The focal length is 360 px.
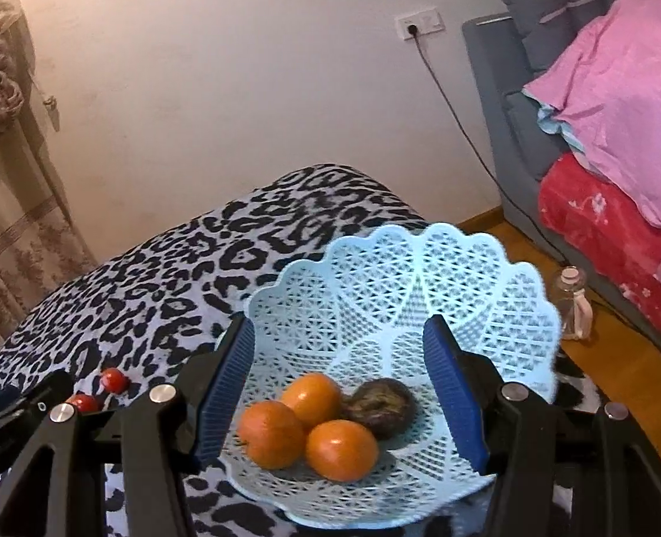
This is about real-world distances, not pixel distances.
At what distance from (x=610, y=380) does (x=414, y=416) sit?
925 millimetres

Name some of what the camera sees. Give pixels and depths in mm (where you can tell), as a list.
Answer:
- pale blue lattice basket (462, 281): 248 mm
- grey sofa (533, 22): 868 mm
- clear bottle (572, 302)

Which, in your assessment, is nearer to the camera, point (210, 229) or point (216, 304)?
point (216, 304)

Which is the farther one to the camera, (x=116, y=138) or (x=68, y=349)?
(x=116, y=138)

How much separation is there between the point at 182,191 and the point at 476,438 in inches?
52.51

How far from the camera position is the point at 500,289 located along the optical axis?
0.22 m

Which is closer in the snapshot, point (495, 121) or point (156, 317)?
point (156, 317)

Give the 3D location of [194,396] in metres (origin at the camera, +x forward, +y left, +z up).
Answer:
(0.081, 0.033, -0.032)

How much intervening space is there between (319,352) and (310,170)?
40.3 cm

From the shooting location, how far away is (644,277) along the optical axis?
678mm

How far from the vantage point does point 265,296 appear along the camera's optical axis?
0.28m

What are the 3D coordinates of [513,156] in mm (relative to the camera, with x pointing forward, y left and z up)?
(1179, -685, 403)

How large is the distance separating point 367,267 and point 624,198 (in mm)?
911

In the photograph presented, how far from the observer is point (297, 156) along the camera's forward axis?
1236mm

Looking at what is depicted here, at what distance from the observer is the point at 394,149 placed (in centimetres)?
127.3

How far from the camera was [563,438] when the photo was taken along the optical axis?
0.209 feet

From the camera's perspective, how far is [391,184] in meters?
1.34

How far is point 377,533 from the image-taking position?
155mm
